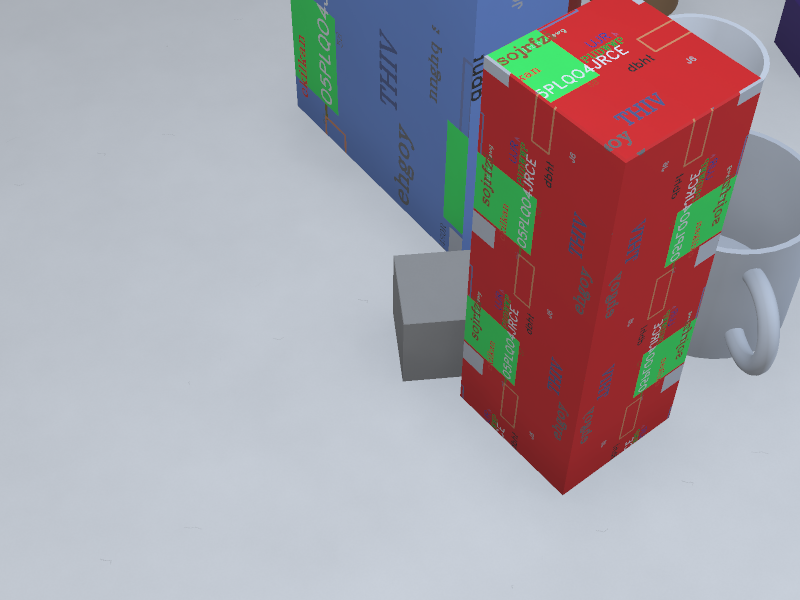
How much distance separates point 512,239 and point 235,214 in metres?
0.241

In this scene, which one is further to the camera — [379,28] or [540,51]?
[379,28]

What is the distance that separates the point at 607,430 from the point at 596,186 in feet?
0.533

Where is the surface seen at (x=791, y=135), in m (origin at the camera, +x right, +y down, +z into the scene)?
(0.234, -0.098, 0.769)

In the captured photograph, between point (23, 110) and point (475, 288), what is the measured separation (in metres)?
0.350

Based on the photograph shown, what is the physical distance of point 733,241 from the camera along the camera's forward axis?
2.315ft

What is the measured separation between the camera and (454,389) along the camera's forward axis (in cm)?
64.3

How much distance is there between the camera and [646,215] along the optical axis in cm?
47.7

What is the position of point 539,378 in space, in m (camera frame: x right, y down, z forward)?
(0.061, 0.034, 0.565)

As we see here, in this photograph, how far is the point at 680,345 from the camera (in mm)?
582

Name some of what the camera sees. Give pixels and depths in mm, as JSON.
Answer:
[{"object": "block", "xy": [430, 313], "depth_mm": 616}]

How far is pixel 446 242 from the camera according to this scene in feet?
2.291

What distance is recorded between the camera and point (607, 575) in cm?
57.6

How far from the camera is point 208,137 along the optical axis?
0.764 metres

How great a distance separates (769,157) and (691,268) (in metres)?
0.150

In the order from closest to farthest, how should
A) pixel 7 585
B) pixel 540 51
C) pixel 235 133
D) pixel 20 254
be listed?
pixel 540 51
pixel 7 585
pixel 20 254
pixel 235 133

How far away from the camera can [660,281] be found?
52.3cm

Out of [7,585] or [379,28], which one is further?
[379,28]
